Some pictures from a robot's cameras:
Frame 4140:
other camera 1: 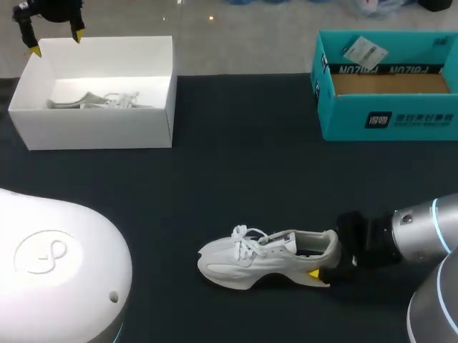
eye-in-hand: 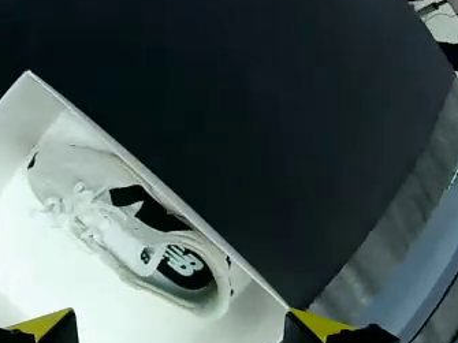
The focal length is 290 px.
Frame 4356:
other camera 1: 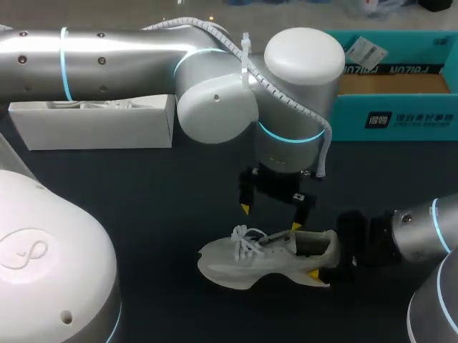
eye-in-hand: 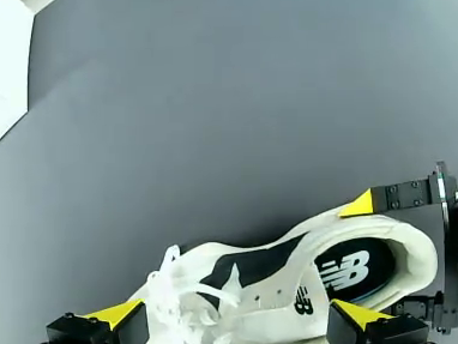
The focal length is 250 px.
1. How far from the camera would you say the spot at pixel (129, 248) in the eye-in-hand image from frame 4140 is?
0.287 meters
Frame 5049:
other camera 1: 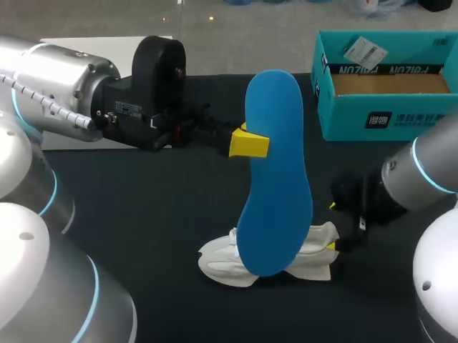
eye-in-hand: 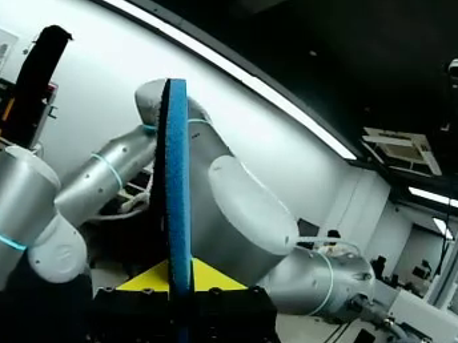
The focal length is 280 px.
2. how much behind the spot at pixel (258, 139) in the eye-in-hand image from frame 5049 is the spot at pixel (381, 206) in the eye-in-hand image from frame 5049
0.769 meters
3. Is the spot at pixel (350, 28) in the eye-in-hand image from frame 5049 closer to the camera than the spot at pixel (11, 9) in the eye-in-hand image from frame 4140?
nope
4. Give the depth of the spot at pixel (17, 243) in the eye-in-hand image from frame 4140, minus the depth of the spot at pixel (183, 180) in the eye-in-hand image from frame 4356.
0.064 meters
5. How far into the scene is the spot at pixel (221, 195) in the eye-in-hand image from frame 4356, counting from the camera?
0.254 meters
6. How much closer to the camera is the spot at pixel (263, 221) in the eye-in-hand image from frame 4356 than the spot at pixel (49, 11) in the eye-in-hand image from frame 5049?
2.059 meters
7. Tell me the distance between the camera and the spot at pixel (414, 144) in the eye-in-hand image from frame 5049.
2.794 meters
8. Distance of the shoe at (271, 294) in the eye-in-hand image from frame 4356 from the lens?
0.139 meters
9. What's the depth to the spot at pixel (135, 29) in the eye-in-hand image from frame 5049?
2.851 meters
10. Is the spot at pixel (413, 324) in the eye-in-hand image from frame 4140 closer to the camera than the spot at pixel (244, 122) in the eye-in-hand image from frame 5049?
yep
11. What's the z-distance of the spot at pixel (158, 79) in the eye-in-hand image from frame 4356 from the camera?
0.286 meters
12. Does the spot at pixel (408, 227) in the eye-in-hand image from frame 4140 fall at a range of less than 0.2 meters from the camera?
nope
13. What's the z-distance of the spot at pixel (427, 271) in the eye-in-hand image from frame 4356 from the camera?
0.124 meters
